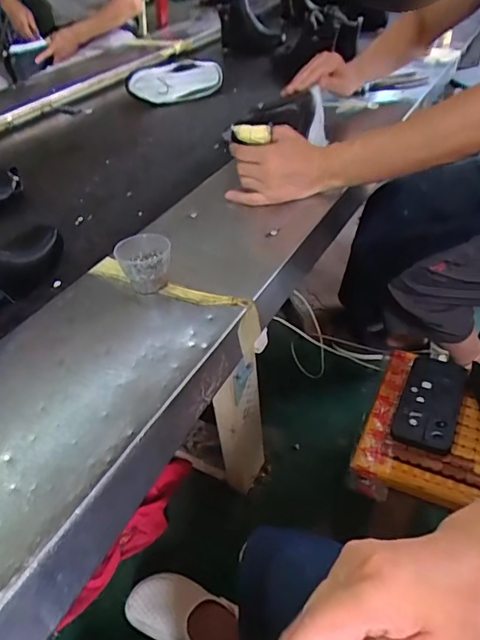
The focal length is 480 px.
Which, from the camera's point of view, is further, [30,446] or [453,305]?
[453,305]

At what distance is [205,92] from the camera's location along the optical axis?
125.0 cm

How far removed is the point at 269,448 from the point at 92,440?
825 millimetres

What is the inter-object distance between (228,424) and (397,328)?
0.490 meters

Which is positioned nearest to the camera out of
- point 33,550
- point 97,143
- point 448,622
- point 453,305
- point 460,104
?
point 448,622

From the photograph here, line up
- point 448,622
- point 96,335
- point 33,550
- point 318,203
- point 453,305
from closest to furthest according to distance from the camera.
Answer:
point 448,622 → point 33,550 → point 96,335 → point 318,203 → point 453,305

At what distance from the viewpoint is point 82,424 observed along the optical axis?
424mm

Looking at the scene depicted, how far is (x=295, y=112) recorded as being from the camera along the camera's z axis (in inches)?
33.61

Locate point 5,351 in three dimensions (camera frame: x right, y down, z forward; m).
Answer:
(-0.248, 0.033, 0.504)

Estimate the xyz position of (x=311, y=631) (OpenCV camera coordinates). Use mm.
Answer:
(35, 154, 235)

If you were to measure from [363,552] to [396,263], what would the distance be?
3.227 ft

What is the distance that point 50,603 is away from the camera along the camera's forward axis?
33.9 centimetres

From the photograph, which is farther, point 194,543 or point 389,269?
point 389,269

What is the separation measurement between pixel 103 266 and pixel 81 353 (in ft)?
0.514

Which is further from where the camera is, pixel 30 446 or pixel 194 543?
pixel 194 543

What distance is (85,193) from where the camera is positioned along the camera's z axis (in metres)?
0.860

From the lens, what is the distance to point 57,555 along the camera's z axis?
0.345 metres

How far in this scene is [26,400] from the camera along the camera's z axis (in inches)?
17.74

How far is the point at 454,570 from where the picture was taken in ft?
0.824

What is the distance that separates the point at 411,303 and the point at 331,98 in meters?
0.462

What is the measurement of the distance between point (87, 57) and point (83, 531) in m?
1.804

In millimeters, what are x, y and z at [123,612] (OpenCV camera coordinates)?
(-227, 572, 930)

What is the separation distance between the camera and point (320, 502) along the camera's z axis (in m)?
1.160
